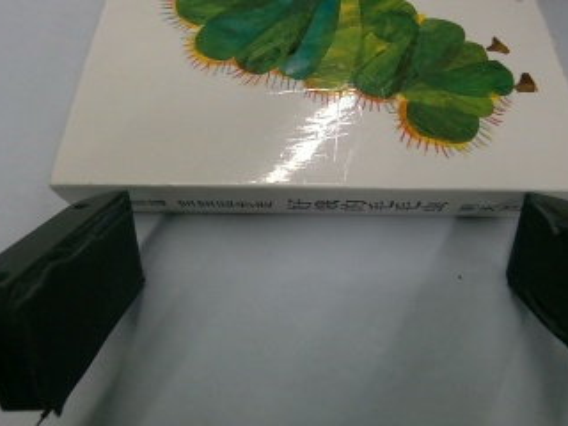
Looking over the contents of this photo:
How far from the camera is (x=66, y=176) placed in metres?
0.094

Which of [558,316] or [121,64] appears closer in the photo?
[558,316]

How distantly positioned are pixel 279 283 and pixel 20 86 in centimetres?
10.4

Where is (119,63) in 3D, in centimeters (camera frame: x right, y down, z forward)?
(-4.5, -4.1, 10.7)

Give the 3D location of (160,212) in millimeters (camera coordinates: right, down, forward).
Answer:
(-34, 0, 108)

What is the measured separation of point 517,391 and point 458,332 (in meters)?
0.018

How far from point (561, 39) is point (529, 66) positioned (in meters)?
0.046

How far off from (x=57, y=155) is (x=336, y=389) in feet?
0.289

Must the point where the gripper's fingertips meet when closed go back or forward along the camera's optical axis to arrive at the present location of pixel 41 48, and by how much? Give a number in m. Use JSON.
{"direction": "forward", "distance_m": 0.020}

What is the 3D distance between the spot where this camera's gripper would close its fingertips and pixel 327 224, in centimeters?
0.7

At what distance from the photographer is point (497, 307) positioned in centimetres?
9.5

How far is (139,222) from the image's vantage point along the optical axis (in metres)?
0.107

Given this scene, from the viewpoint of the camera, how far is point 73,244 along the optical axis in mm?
68

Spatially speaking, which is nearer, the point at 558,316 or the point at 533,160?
the point at 558,316

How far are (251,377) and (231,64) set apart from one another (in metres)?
0.081

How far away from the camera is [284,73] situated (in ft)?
0.343

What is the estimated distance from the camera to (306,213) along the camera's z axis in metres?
0.106

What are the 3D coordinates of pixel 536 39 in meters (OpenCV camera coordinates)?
(0.071, -0.048, 0.104)

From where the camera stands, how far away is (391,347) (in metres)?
0.092

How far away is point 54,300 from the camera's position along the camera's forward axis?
62mm

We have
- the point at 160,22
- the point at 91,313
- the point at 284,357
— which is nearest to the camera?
the point at 91,313

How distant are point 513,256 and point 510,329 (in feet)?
0.069

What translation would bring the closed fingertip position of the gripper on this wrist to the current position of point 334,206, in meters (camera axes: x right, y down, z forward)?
(-0.001, -0.004, -0.011)

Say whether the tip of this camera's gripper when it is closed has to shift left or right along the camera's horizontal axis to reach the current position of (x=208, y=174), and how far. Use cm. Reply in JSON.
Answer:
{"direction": "left", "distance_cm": 3.3}

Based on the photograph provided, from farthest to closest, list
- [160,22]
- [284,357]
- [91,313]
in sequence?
[160,22]
[284,357]
[91,313]

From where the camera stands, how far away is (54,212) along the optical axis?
108mm

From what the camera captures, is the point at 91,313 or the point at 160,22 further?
the point at 160,22
